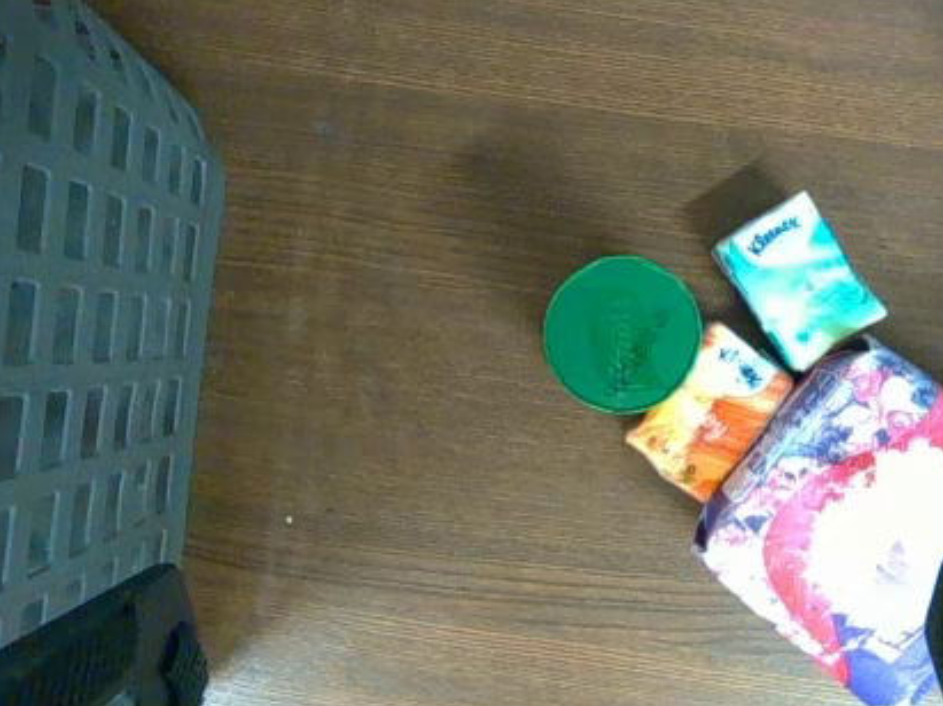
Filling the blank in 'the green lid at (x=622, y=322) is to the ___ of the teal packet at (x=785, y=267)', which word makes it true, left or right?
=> Left.
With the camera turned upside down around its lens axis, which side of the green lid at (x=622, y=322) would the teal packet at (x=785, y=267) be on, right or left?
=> Left.
